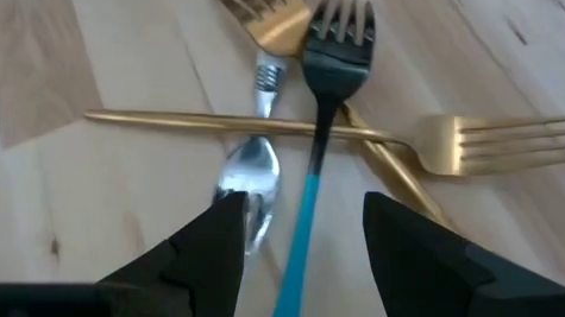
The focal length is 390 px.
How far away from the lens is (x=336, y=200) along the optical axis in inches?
6.02

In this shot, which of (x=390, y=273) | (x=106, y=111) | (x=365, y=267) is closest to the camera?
(x=390, y=273)

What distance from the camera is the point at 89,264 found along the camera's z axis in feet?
0.49

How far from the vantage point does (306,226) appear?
0.485 ft

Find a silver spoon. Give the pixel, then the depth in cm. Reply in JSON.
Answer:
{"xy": [246, 179], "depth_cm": 15.3}

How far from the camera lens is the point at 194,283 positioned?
0.06 metres

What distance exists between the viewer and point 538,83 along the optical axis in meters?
0.17

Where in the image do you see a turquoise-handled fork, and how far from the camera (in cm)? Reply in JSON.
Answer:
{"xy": [324, 106], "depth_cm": 15.1}

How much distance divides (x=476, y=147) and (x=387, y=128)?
3.5 cm

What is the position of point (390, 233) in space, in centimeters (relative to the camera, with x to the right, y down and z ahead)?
(2.4, 1.7, 8.7)

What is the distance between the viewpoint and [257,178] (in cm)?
15.3

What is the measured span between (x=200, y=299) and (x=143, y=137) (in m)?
0.11

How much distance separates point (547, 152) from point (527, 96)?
25mm

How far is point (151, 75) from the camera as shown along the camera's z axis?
17.2 centimetres

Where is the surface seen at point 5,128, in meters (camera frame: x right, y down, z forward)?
(-0.123, -0.013, 0.166)

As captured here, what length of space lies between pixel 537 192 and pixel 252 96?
11.9cm

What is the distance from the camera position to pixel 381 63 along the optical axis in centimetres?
17.0

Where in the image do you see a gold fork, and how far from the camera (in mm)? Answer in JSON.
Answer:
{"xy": [478, 144], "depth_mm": 156}

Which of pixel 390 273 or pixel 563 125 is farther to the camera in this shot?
pixel 563 125

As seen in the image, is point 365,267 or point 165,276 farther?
point 365,267
